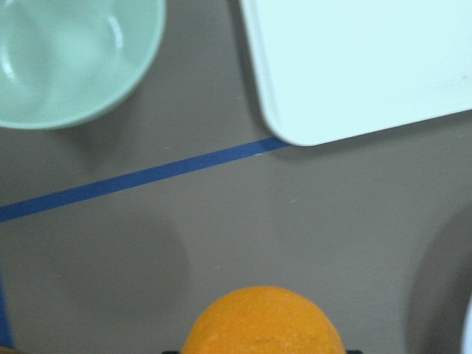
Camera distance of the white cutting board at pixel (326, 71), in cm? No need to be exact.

28 cm

